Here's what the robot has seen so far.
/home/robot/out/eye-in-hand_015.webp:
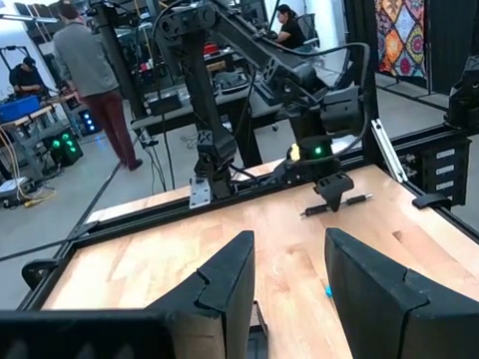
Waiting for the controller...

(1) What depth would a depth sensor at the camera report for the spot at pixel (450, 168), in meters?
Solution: 0.750m
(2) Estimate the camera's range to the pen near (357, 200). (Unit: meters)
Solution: 0.619m
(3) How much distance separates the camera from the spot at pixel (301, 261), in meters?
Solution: 0.511m
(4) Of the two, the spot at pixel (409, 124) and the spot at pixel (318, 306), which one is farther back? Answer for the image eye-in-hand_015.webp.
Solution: the spot at pixel (409, 124)
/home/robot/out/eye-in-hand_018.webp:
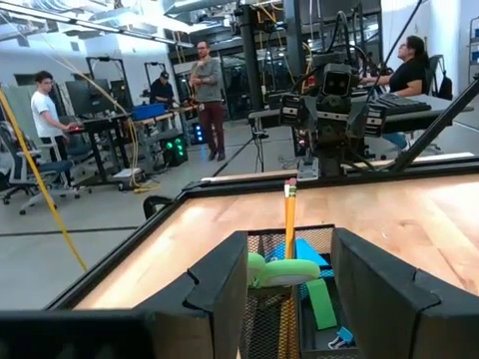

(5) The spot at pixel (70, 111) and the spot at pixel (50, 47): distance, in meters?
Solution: 1.590m
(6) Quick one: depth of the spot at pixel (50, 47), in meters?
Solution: 5.082m
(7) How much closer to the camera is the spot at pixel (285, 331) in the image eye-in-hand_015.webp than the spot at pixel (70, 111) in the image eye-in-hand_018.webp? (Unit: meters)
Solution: 3.844m
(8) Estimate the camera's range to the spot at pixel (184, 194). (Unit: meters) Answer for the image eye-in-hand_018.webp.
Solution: 0.809m
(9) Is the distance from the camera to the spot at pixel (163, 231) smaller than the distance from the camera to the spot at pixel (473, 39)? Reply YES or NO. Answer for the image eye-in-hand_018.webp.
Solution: YES
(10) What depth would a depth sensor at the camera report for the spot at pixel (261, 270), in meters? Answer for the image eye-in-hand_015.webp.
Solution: 0.520m
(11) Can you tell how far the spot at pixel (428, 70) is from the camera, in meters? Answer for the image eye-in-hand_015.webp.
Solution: 3.214m
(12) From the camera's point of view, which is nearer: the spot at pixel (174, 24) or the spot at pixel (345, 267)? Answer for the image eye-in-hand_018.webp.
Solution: the spot at pixel (345, 267)
